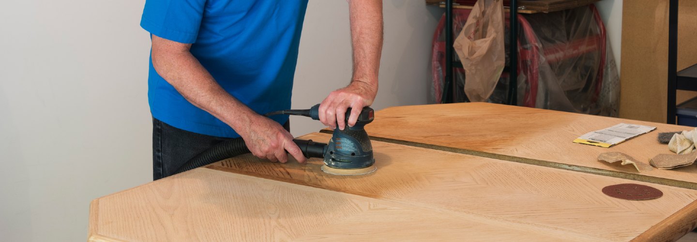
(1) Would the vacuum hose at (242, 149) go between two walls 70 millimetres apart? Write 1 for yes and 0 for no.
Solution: 1
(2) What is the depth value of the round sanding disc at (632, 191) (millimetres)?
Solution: 2167 millimetres
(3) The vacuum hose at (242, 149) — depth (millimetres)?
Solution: 2462 millimetres
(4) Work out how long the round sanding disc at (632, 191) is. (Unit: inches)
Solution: 4.9 inches
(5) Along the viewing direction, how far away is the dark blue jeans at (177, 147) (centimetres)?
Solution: 263.1 centimetres
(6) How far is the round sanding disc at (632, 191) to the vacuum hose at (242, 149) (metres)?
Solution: 0.908 metres
